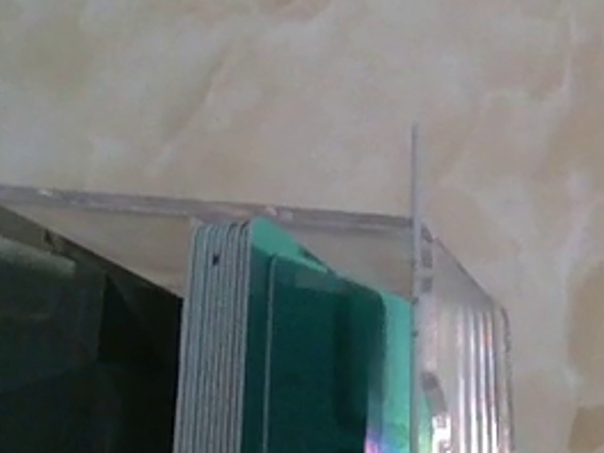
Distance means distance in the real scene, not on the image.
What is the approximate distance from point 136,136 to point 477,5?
0.08m

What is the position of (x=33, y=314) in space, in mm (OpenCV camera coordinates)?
(-35, 12, 121)

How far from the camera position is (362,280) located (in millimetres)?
138

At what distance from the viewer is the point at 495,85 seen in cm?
19.3

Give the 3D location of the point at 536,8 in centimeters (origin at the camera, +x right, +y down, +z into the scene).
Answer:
(5.3, -4.9, 20.0)

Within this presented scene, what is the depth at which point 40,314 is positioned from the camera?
12.2cm

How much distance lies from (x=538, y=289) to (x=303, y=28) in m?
0.08

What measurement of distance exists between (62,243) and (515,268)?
9.1cm

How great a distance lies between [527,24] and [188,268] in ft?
0.36

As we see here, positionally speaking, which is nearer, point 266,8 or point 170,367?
point 170,367

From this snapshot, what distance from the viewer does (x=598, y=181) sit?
183mm

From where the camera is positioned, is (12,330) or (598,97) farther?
(598,97)

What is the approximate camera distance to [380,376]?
0.446 ft

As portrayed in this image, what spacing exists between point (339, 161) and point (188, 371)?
0.08 m

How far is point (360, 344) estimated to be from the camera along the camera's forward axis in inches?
5.28

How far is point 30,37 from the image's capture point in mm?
206

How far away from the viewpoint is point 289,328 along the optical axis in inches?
4.91

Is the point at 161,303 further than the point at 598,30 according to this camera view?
No

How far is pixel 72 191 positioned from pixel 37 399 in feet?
0.26

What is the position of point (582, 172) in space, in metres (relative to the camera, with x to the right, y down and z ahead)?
(0.059, -0.011, 0.184)

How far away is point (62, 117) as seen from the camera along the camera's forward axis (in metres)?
0.20
